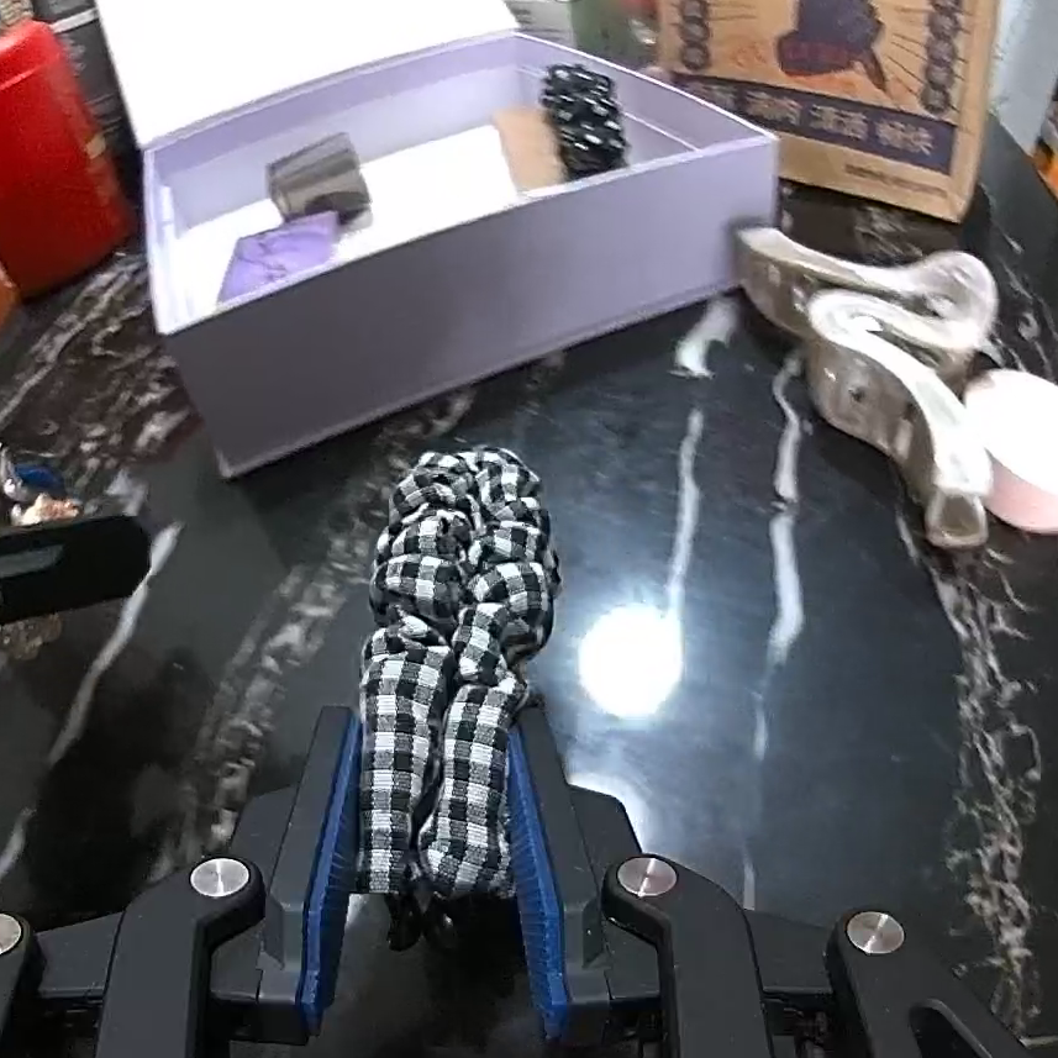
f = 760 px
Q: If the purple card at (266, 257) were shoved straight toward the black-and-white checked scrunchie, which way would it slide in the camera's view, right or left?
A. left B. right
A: B. right
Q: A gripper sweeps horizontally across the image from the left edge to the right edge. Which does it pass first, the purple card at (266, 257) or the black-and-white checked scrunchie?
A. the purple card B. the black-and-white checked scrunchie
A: A. the purple card
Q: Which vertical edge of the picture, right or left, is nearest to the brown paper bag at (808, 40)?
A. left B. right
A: B. right
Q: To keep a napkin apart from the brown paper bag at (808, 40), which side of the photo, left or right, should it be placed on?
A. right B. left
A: B. left
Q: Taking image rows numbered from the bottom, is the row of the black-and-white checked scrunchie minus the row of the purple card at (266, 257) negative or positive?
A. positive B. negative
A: B. negative
